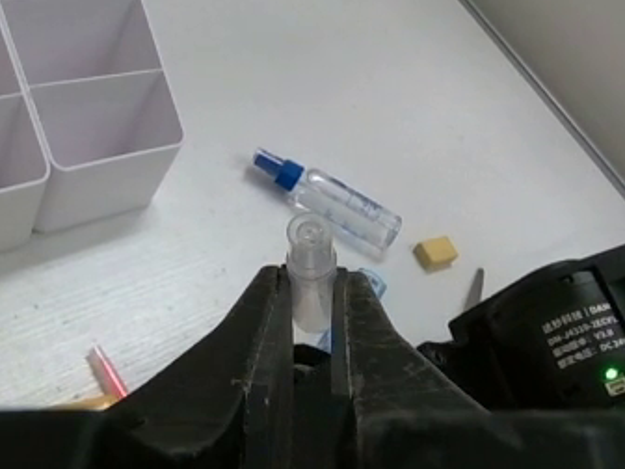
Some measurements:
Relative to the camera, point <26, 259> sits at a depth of 46.8 centimeters.
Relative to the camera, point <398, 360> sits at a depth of 9.5 centimeters.
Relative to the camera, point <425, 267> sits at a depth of 61.5 centimeters.
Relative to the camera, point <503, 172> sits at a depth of 74.1 centimeters.
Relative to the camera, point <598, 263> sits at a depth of 24.6 centimeters.
